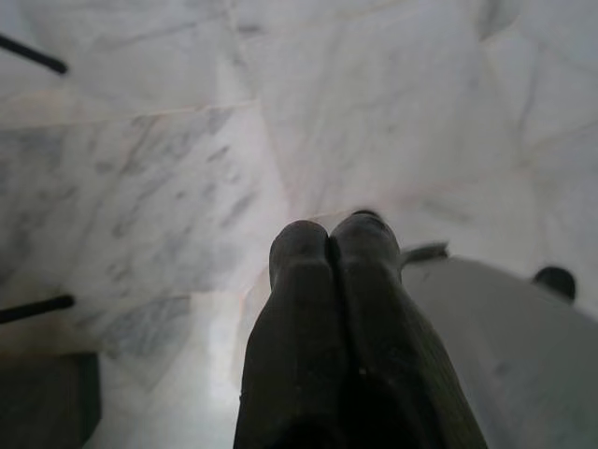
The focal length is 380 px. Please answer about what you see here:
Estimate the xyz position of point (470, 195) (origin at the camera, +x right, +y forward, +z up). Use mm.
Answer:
(276, 615, 48)

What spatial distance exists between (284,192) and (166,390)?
0.403 metres

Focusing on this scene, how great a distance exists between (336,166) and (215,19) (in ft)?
1.062

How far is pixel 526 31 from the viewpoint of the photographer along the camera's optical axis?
0.607 m

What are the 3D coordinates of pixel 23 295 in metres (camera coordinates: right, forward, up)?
(-0.523, 0.705, -0.131)

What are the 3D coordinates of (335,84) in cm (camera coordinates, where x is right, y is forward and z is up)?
(5.7, 62.7, 23.4)

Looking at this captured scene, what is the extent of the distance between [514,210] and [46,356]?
2.848ft

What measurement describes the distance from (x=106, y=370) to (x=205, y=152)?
426mm

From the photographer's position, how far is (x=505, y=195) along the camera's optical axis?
0.611m

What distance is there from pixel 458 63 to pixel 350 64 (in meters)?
0.175

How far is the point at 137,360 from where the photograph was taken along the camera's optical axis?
66.2cm

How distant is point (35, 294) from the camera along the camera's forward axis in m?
0.697

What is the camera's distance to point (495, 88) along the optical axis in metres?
0.612

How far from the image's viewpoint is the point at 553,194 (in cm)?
60.6

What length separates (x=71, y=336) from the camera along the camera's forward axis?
682 millimetres

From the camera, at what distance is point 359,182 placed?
24.71 inches

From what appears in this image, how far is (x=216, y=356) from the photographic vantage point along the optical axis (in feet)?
2.130

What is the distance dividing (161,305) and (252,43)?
472 millimetres
